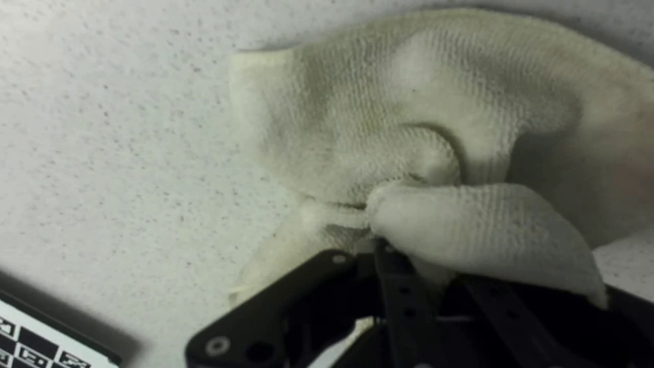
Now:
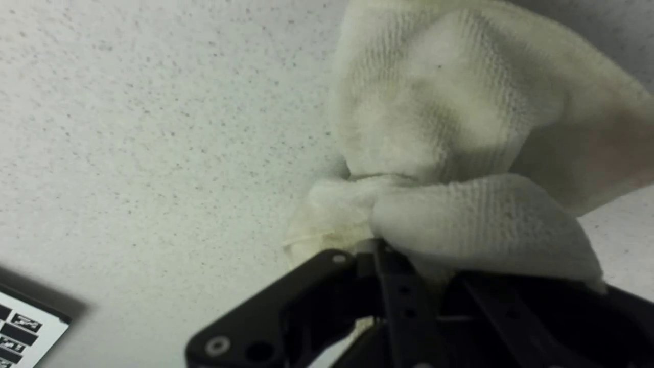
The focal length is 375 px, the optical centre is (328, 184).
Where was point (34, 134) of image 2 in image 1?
[72, 118]
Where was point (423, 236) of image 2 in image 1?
moved
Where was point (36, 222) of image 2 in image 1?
[81, 237]
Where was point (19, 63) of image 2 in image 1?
[48, 15]
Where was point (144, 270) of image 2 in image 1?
[203, 298]
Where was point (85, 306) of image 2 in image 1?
[138, 344]
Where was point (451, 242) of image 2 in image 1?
moved
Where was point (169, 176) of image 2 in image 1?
[231, 164]
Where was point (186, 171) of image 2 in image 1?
[252, 155]
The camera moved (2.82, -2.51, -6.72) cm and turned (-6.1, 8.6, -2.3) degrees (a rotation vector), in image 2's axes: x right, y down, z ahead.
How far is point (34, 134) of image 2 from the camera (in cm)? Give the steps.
Match in image 1: (72, 118)
Lens distortion: small
With the camera's turn undone = (72, 118) rotated by (6.1, -8.6, 2.3) degrees = (-26, 51)
Parallax in y = 51 - 134 = -83 px
Pixels from centre = 51 - 184 = -133 px
Depth = (focal length * move down - pixels from centre * move ahead) / parallax = (375 * (-2.51) - (-133) * (-6.72)) / (-83) = (-941.25 - 893.76) / (-83) = -1835.01 / (-83) = 22.1 cm
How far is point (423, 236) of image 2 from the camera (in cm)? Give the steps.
Match in image 1: it moved, so can't triangulate
Estimated depth: about 12.2 cm
